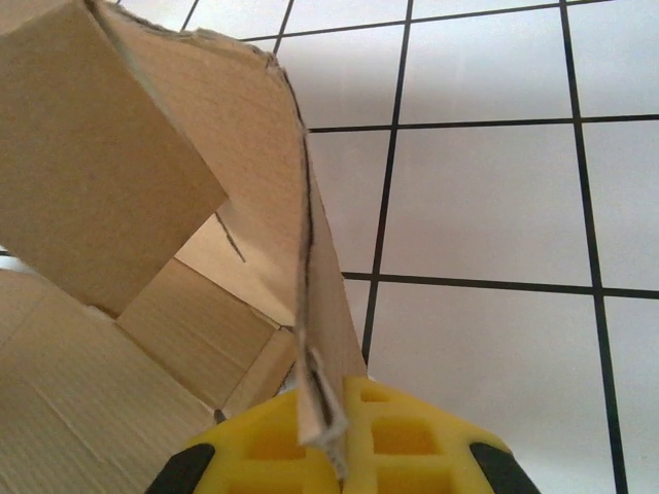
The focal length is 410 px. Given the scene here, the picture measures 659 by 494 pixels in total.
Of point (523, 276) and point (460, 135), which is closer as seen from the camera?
point (523, 276)

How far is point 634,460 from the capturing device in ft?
0.489

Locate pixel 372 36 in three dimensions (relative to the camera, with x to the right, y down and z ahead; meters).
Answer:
(0.031, -0.155, 0.292)

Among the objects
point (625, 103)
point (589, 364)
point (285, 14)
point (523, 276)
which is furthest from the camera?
point (285, 14)

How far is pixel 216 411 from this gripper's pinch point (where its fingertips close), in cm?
11.0

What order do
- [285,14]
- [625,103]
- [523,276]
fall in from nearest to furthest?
1. [523,276]
2. [625,103]
3. [285,14]

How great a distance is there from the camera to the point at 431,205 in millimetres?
218

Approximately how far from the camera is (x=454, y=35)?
273 millimetres

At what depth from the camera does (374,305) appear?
200 millimetres

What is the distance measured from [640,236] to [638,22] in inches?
5.79

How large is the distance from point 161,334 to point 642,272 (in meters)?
0.225

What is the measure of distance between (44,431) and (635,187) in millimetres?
306

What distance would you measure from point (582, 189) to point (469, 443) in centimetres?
18.5

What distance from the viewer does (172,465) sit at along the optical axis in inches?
2.30

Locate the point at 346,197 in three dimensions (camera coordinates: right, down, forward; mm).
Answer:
(10, -31, 234)

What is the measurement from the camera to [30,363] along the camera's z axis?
0.208m

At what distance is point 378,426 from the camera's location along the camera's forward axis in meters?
0.070

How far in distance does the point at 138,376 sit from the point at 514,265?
0.188m

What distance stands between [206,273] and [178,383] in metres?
0.054

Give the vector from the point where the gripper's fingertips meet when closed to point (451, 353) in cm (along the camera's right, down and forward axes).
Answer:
(5.3, 1.1, 8.8)

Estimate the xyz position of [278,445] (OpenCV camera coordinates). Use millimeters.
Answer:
(-9, 34, 72)

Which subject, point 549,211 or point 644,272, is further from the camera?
point 549,211

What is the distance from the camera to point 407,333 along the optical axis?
0.190 meters

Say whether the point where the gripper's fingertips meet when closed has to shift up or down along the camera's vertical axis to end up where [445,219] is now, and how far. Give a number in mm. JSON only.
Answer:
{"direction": "up", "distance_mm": 51}

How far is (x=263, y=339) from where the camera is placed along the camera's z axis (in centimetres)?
19.3

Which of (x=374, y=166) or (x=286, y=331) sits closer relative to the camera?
(x=286, y=331)

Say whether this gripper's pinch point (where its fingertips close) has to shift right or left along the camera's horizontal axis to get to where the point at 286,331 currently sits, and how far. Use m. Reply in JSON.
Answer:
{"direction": "left", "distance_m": 0.022}
